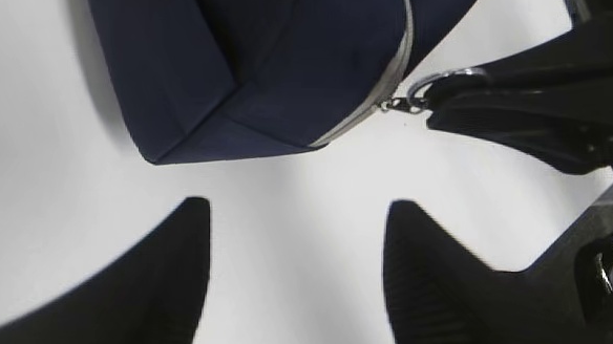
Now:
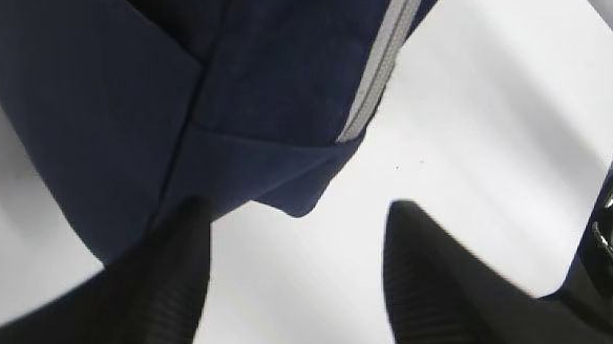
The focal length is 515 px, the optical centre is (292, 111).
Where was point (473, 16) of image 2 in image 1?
[521, 15]
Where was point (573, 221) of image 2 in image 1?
[556, 221]
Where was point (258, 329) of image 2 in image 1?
[249, 210]
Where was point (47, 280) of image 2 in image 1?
[99, 120]
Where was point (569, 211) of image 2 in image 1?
[555, 211]
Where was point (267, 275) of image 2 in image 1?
[267, 173]
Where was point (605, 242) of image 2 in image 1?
[603, 275]
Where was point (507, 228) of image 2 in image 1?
[490, 206]
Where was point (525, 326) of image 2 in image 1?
on the gripper
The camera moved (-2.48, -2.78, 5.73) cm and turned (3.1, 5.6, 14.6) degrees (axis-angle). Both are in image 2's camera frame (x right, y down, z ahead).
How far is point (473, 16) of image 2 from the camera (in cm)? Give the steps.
Match in image 1: (521, 15)
Lens distortion: small
Without the rotation = (521, 15) rotated by (-3.1, -5.6, -14.6) degrees = (435, 0)
Parallax in x = 435 - 473 = -38 px
Pixels from centre = 435 - 292 = 143 px
Depth = (focal length * move right - pixels from centre * move ahead) / parallax = (515 * (-2.48) - 143 * 5.73) / (-38) = (-1277.2 - 819.39) / (-38) = -2096.59 / (-38) = 55.2 cm
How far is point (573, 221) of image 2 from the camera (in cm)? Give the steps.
Match in image 1: (556, 221)
Lens distortion: small
Without the rotation = (556, 221) rotated by (-3.1, -5.6, -14.6) degrees = (519, 183)
Parallax in x = 519 - 573 = -54 px
Pixels from centre = 519 - 292 = 227 px
Depth = (focal length * move right - pixels from centre * move ahead) / parallax = (515 * (-2.48) - 227 * 5.73) / (-54) = (-1277.2 - 1300.71) / (-54) = -2577.91 / (-54) = 47.7 cm
